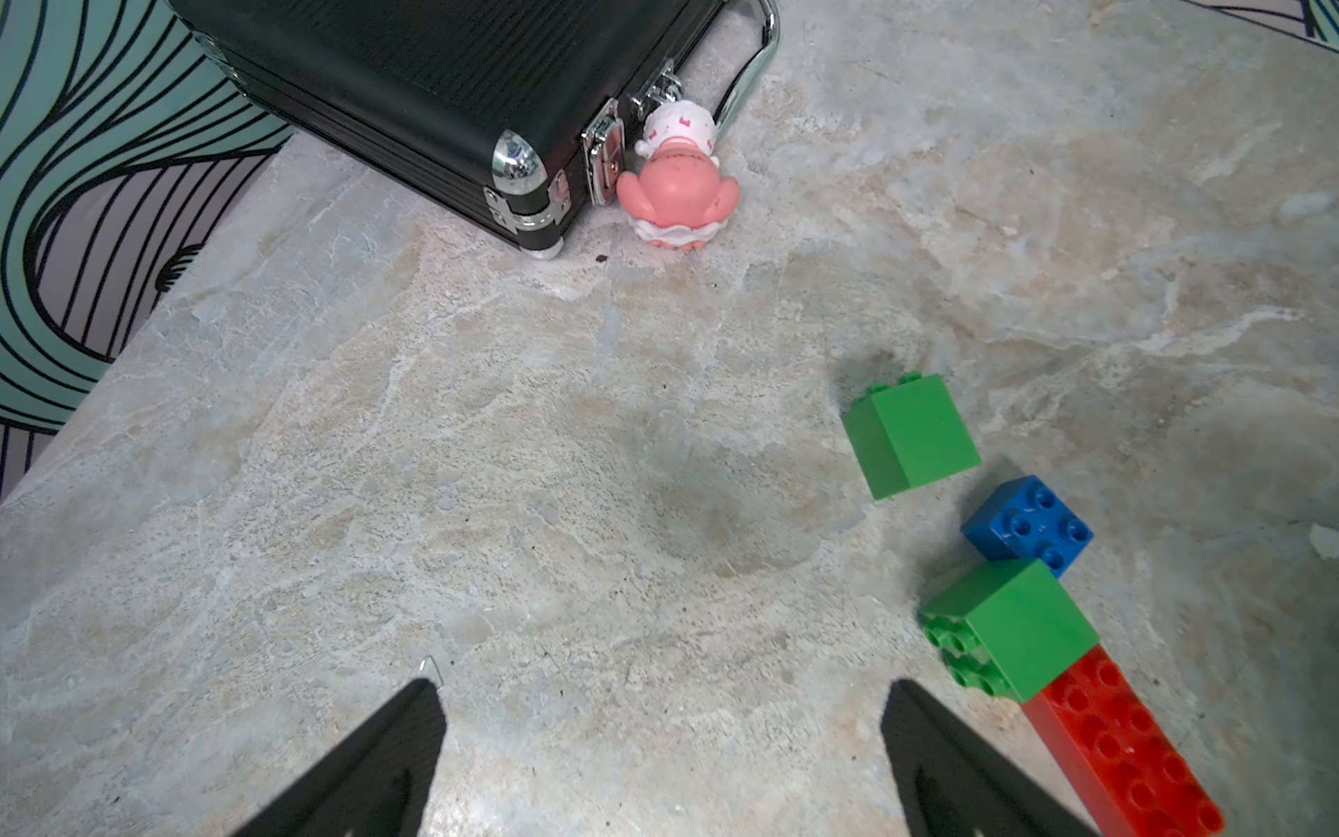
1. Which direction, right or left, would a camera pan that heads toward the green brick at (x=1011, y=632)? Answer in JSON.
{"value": "right"}
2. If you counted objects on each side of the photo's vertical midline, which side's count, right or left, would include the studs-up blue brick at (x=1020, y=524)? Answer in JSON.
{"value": "right"}
